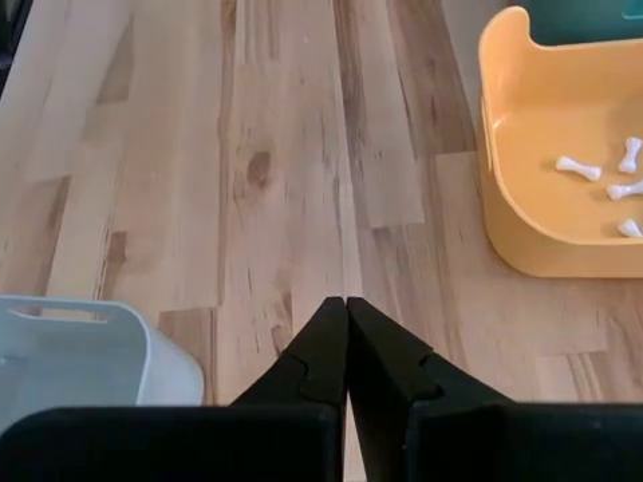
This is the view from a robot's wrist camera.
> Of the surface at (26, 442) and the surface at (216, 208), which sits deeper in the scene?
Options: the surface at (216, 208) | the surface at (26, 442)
the surface at (216, 208)
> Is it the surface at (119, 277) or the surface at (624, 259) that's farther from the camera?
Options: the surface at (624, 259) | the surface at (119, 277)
the surface at (119, 277)
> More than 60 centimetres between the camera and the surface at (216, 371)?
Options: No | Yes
No
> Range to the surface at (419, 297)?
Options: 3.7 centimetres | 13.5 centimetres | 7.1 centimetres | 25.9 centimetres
25.9 centimetres
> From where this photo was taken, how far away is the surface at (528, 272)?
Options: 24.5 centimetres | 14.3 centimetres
24.5 centimetres
